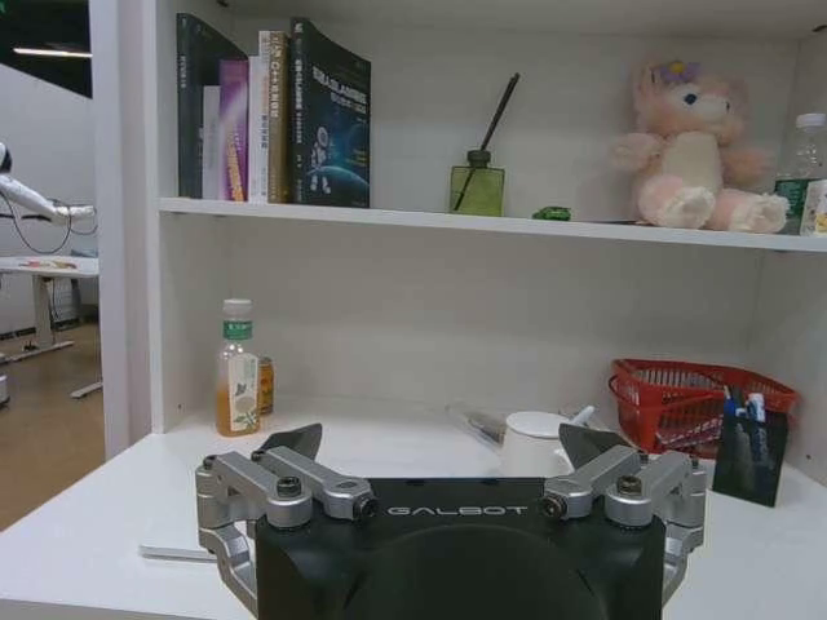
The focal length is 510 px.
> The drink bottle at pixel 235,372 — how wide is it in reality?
5.6 cm
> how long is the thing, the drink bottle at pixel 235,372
19.7 cm
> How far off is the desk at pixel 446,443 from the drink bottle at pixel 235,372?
32.2 cm
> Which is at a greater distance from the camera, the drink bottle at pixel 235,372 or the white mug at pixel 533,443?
the drink bottle
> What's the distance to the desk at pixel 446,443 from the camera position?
76.4 cm
